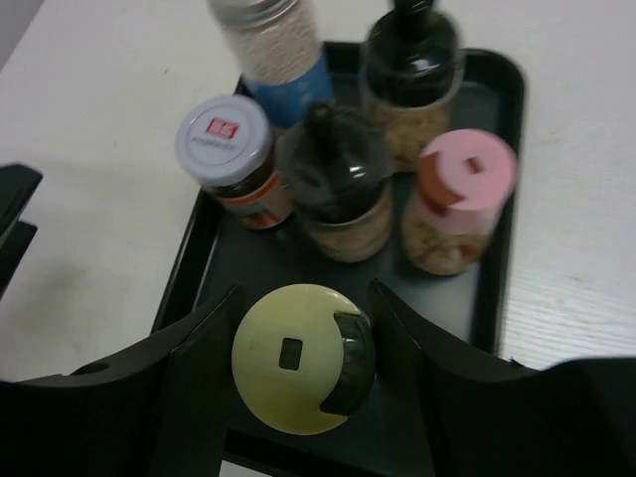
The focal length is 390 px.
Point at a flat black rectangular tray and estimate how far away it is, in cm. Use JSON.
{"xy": [243, 263], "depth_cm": 31.8}
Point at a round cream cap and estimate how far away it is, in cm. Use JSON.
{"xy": [293, 363], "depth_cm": 11.1}
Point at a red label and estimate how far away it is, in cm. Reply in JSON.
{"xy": [222, 126], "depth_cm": 24.7}
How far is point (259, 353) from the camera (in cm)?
11.3
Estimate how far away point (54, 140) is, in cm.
39.9
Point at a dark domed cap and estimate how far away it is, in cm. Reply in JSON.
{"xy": [338, 184], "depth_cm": 20.3}
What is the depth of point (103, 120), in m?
0.395
